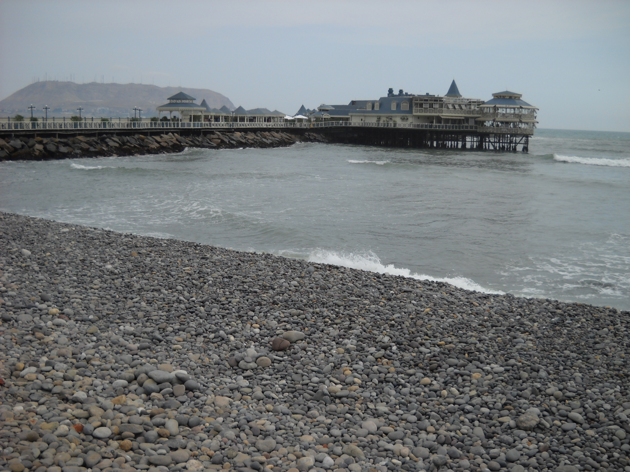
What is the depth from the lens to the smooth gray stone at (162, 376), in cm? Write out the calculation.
Edge pixels: (148, 376), (174, 376)
Physical size across the line of sight: about 18.4 cm
Apparent size = 174 - 148 = 26 px
Focal length: about 750 px
Depth = focal length * physical size / apparent size = 750 * 18.4 / 26 = 530.8 cm
